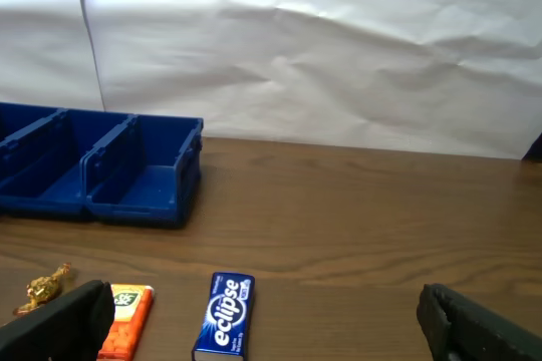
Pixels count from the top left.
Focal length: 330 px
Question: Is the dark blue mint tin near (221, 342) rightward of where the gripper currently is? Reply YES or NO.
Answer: NO

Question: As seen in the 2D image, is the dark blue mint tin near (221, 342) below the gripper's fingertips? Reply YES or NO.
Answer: YES.

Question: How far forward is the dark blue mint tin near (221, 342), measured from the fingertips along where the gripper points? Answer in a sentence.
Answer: Along the gripper's pointing direction, the dark blue mint tin near (221, 342) lies ahead of the fingertips by 8.0 centimeters.

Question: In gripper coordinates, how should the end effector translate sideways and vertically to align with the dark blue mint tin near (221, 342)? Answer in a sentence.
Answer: To line the gripper up with the dark blue mint tin near (221, 342) in its own frame, it should move 3.6 centimeters to the left and 13.9 centimeters down.

